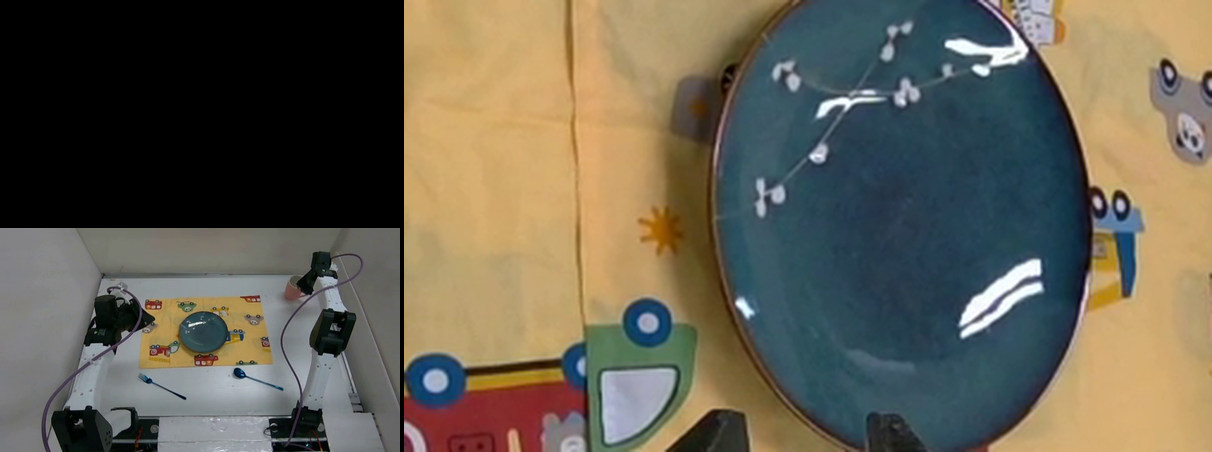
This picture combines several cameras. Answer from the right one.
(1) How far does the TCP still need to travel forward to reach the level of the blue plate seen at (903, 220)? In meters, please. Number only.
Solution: 0.220
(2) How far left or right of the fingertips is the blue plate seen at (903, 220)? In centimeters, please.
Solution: right by 3.6
